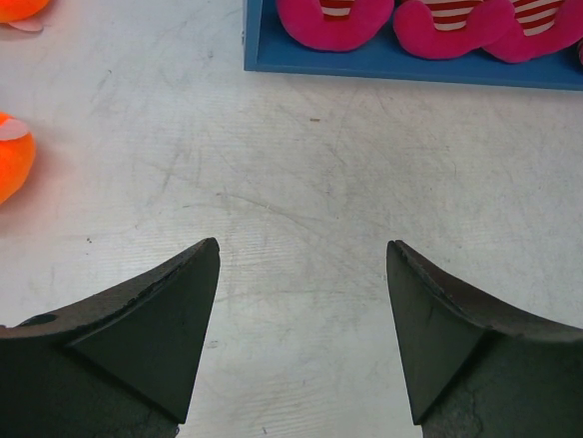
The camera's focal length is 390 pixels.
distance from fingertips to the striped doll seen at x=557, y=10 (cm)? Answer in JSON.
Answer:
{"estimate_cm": 40.8}
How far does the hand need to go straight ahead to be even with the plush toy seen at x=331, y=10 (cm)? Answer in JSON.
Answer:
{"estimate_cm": 28.3}
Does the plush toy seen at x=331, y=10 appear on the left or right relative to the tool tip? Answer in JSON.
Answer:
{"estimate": "right"}
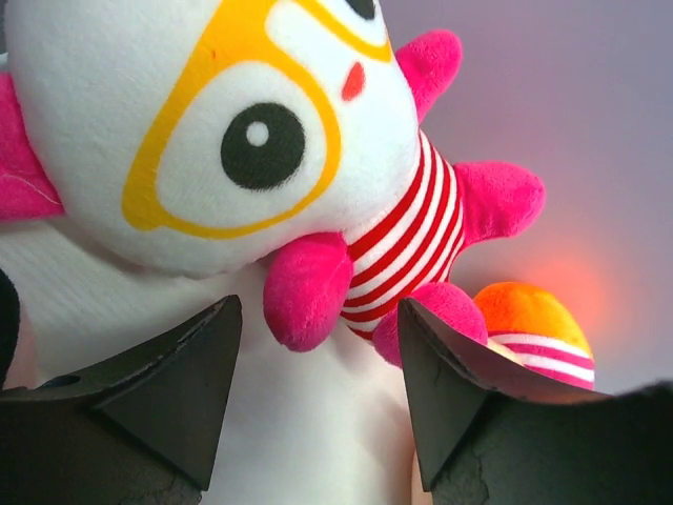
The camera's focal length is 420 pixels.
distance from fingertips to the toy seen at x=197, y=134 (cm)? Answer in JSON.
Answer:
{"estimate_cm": 7.5}
